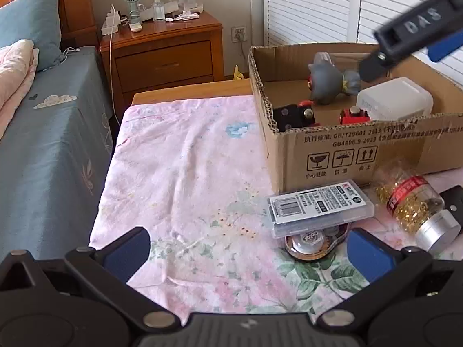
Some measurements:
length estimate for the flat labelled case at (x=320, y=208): 3 in
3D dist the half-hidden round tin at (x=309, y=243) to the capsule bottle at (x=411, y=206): 4 in
